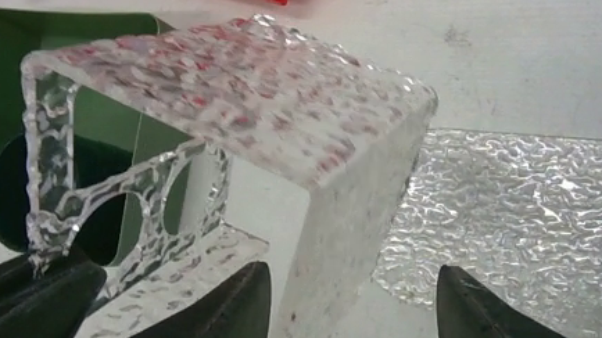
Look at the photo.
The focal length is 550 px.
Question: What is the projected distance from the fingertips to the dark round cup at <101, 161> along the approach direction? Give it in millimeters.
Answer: approx. 192 mm

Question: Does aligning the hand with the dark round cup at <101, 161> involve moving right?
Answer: no

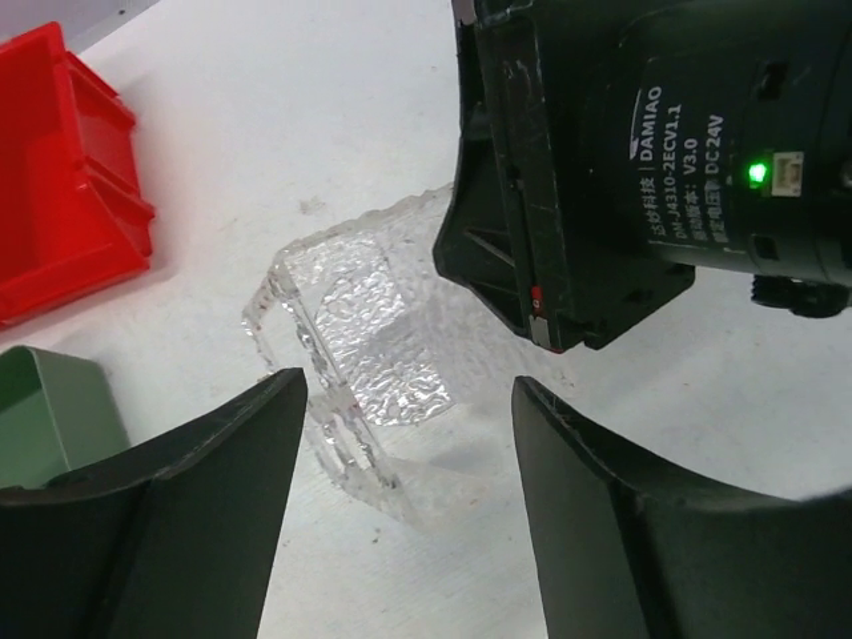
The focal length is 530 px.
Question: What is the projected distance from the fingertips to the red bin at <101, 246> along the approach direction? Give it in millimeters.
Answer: approx. 183 mm

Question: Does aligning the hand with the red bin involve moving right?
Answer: no

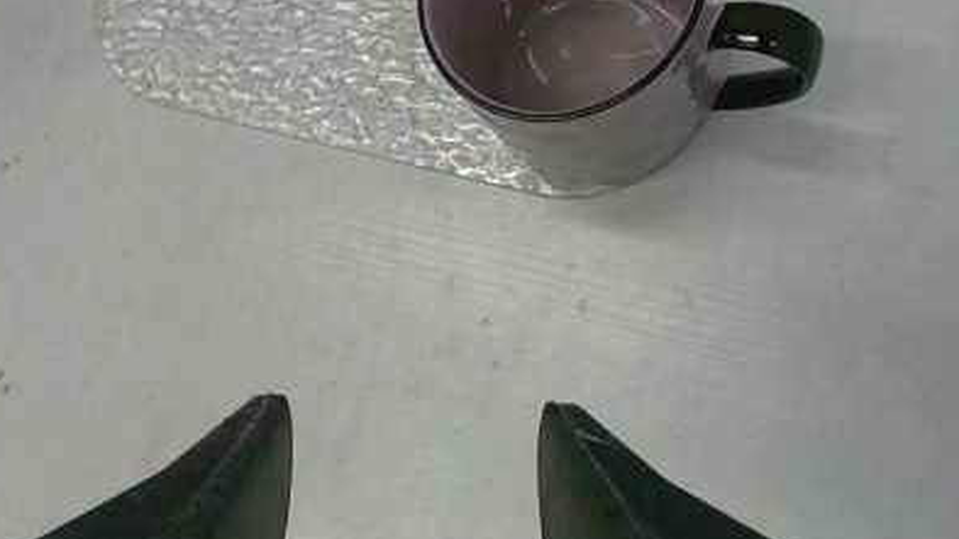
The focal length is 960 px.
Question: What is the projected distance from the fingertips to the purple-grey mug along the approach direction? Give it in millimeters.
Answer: approx. 236 mm

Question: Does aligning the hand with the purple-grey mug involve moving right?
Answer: yes

